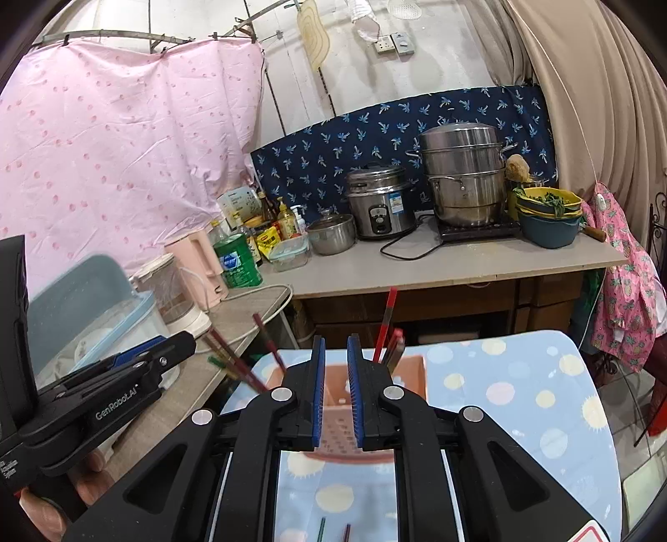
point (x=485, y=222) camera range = 71 cm.
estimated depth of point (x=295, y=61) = 95 cm.
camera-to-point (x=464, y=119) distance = 82 cm.
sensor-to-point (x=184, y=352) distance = 15 cm.
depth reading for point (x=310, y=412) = 7 cm.
